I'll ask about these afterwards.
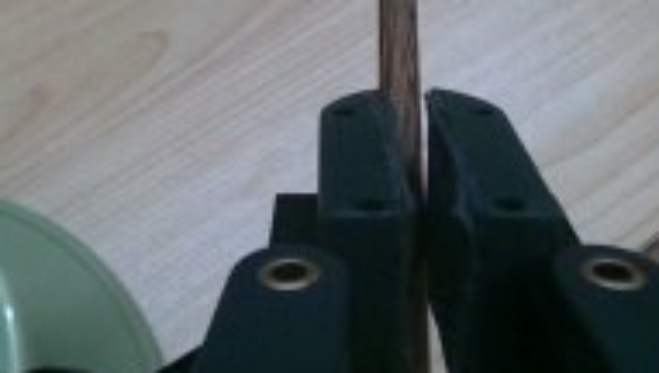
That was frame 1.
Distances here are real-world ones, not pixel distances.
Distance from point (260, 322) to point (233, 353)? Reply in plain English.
That's roughly 0.005m.
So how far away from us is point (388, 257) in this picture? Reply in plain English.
That's 0.083m.
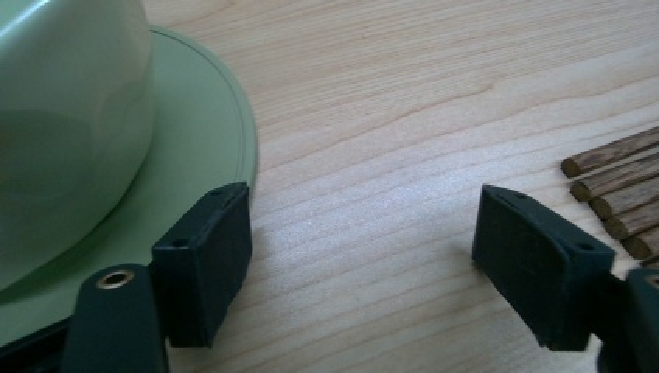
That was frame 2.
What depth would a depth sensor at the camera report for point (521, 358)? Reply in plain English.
Roughly 0.130m from the viewpoint.
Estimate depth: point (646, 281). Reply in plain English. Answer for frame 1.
It's 0.073m away.
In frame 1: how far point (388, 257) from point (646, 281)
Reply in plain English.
About 0.026m, straight-line.
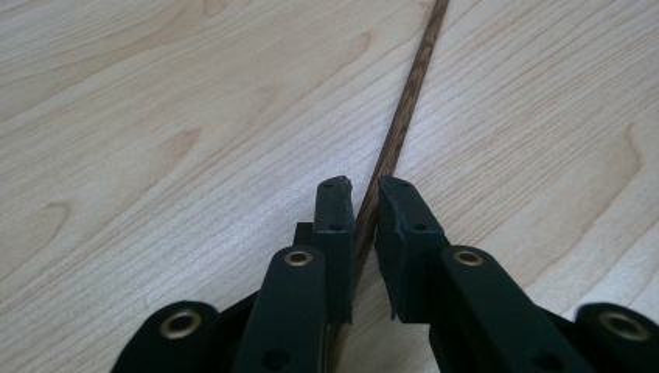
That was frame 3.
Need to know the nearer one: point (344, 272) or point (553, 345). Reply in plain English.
point (553, 345)
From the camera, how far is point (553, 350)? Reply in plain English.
It's roughly 0.048m from the lens.
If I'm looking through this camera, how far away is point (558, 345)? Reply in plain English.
Looks like 0.049m.
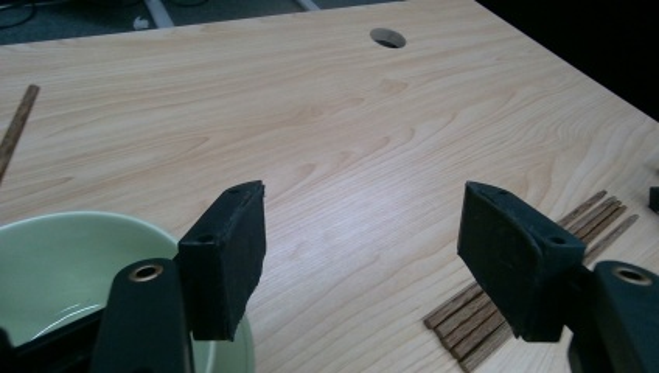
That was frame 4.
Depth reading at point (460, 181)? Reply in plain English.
The camera is 0.368m from point (460, 181).
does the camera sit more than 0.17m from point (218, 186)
yes
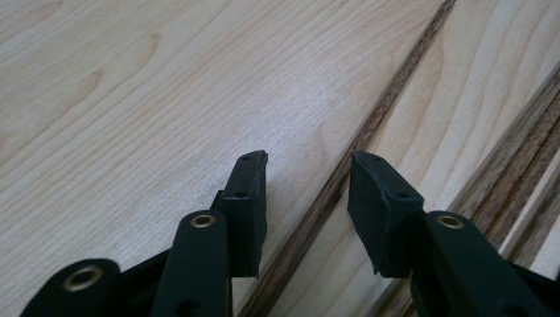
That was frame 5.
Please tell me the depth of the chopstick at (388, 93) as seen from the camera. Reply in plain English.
I'd say 0.175m.
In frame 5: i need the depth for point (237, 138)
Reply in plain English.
0.162m.
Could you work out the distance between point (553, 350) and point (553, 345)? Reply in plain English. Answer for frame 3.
That's roughly 0.001m.
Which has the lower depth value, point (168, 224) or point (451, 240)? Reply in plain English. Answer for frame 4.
Point (168, 224) is nearer the lens.
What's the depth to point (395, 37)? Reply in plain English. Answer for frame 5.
Around 0.192m.
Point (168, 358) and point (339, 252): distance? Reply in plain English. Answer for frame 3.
Around 0.040m, point to point.
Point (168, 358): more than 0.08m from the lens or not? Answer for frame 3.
no
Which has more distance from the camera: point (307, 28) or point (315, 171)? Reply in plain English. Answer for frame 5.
Point (307, 28), by depth.
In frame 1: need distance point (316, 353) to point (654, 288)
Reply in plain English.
It comes to 0.033m.
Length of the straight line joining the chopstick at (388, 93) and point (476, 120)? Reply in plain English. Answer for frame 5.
About 0.052m, straight-line.
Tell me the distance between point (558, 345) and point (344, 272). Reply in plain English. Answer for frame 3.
Best guess: 0.043m.
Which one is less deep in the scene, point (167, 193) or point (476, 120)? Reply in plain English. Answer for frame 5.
The closer one is point (167, 193).
